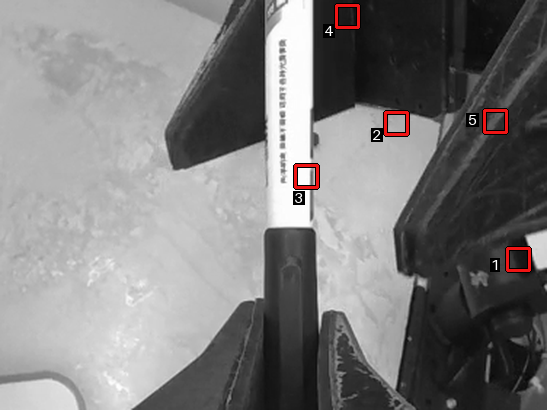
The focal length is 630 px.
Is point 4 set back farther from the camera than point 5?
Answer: yep
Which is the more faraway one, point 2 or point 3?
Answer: point 2
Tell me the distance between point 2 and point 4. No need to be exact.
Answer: 22 in
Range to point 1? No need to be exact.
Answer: 19 in
